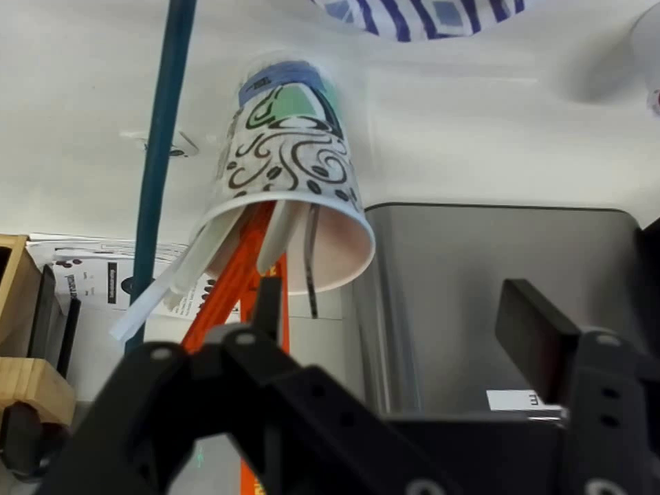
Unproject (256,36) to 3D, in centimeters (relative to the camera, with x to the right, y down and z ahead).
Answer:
(-4.0, -11.2, 26.7)

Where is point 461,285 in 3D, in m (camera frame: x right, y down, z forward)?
(0.092, 0.027, 0.363)

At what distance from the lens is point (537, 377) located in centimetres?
14.1

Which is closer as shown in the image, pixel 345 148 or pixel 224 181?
pixel 224 181

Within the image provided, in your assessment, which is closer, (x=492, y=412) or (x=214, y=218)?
(x=214, y=218)

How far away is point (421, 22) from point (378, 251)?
181mm

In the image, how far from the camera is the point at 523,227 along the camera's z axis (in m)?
0.394

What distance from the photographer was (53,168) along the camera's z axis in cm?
34.4

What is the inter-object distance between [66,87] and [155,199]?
0.151m

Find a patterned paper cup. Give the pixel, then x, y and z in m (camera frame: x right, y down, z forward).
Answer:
(293, 151), at (-0.017, -0.043, 0.227)

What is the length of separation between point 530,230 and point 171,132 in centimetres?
30.1

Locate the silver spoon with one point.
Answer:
(309,254)

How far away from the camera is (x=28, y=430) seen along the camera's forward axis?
14.16 inches

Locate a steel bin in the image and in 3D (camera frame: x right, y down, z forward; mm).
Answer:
[499,261], at (123, 10, 376)

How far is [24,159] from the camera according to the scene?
334 mm

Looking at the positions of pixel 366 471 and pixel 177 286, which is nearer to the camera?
pixel 366 471

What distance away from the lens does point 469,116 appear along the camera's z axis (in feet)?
1.062

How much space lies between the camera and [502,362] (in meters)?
0.332

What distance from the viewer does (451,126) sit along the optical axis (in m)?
0.331

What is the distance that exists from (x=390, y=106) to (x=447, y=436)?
0.253 metres
